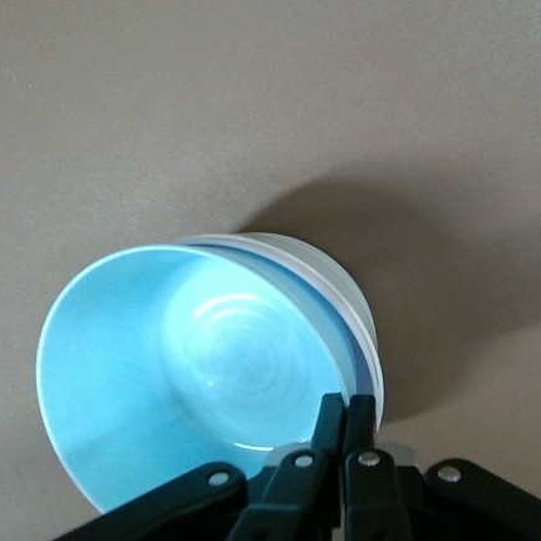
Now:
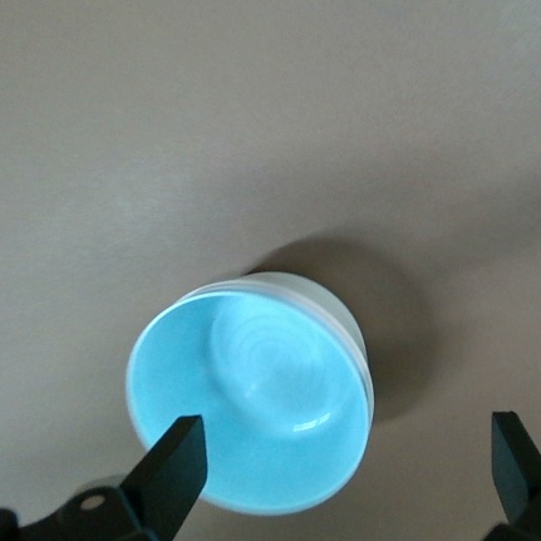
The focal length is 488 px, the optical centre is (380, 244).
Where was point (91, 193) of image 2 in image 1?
[34, 134]
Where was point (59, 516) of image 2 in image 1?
on the gripper
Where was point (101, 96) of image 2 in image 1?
[49, 7]
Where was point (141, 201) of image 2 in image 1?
[94, 146]
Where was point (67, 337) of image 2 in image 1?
[2, 312]
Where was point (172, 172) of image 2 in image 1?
[133, 109]
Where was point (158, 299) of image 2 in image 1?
hidden
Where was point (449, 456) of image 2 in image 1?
hidden
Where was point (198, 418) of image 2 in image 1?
on the gripper
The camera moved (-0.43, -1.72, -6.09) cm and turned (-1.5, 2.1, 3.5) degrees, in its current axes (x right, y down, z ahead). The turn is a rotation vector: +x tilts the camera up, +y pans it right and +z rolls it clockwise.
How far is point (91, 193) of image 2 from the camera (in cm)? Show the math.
In image 1: (34, 134)
Lens distortion: small
With the camera's turn undone = (34, 134) rotated by (1.5, -2.1, -3.5) degrees = (-2, 140)
Disparity in x = -2 - 91 = -93 px
Pixels from centre = -2 - 380 = -382 px
Depth = (focal length * move right - pixels from centre * move ahead) / disparity = (488 * (-0.43) - (-382) * (-6.09)) / (-93) = (-209.84 - 2326.38) / (-93) = -2536.22 / (-93) = 27.3 cm
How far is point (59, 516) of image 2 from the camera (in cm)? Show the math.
In image 1: it moves with the camera, so can't triangulate
Depth ~ 9.9 cm
